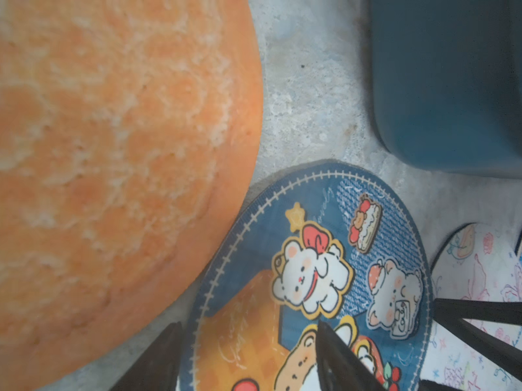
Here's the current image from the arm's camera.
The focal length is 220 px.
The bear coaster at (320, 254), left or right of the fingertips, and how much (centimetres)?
right by 3.7
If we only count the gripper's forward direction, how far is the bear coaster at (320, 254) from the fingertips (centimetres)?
3.1
